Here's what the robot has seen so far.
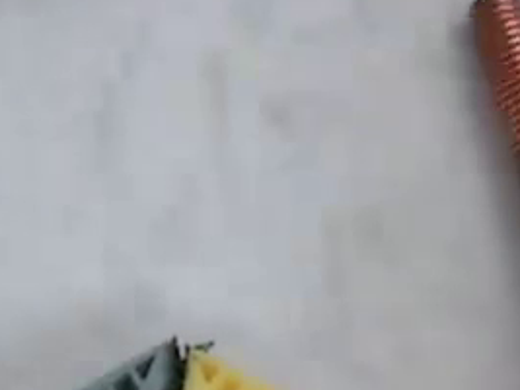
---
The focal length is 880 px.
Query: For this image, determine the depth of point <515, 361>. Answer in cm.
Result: Approximately 15.1cm.
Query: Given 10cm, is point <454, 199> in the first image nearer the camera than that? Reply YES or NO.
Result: NO.
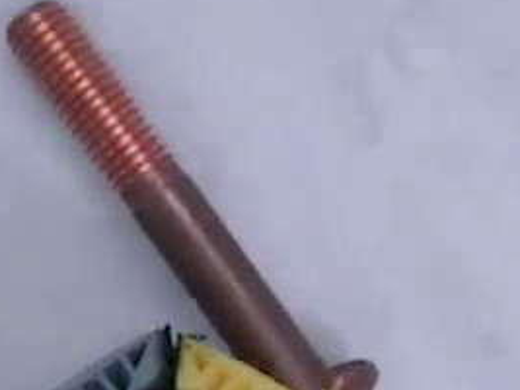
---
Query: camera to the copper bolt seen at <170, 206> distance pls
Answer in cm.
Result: Approximately 12.4cm.
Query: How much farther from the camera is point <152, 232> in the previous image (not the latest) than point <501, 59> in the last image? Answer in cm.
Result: 3.1cm.
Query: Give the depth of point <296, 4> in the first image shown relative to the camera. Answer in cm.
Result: Approximately 16.1cm.
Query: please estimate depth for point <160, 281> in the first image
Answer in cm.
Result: Approximately 15.2cm.
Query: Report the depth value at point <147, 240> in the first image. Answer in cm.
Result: Approximately 15.3cm.
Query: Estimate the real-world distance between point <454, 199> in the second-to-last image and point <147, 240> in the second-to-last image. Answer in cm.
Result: Approximately 5.4cm.
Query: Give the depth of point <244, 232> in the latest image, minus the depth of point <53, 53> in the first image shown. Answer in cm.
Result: -2.9cm.
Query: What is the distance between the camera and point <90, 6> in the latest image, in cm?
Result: Approximately 12.5cm.
